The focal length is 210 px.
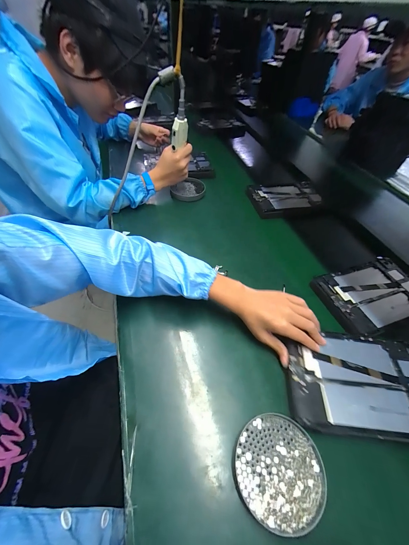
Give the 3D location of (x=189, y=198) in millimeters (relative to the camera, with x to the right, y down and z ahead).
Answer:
(-49, -237, 684)

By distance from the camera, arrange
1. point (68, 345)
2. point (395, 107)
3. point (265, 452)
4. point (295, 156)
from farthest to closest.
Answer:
point (295, 156)
point (395, 107)
point (68, 345)
point (265, 452)

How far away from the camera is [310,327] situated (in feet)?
1.191

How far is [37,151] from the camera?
0.491m

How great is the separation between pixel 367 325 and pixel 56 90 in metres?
0.896

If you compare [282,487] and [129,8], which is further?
[129,8]

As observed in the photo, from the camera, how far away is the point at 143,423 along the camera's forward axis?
12.13 inches

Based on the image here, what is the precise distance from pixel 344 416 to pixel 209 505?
0.708 ft

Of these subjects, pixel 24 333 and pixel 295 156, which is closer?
pixel 24 333

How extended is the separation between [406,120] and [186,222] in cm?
95.8

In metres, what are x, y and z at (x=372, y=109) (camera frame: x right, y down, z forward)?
(0.704, -0.681, 0.896)

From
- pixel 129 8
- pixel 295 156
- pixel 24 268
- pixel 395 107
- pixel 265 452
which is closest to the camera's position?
pixel 24 268

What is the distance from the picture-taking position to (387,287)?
0.495m

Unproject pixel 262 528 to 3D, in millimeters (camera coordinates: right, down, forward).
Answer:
(67, 298, 249)

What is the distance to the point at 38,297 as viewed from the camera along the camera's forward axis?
0.973 feet

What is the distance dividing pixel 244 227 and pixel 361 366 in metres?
0.465

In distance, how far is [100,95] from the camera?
570 millimetres

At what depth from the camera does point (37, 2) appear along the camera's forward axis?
0.465 m

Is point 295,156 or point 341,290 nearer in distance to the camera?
point 341,290

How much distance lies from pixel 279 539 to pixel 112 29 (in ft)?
3.059

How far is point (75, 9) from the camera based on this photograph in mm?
477

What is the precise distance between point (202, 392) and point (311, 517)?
18.5 centimetres

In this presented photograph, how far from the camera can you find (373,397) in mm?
332
